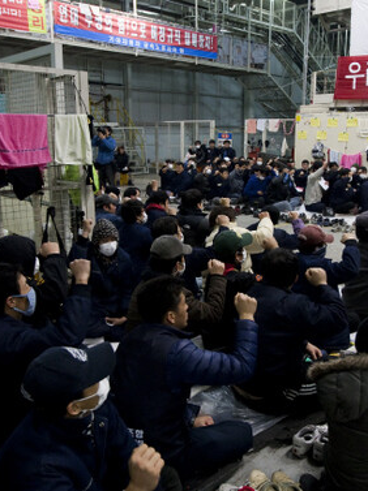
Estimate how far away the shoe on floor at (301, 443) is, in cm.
287.1
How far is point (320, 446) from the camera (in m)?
2.79
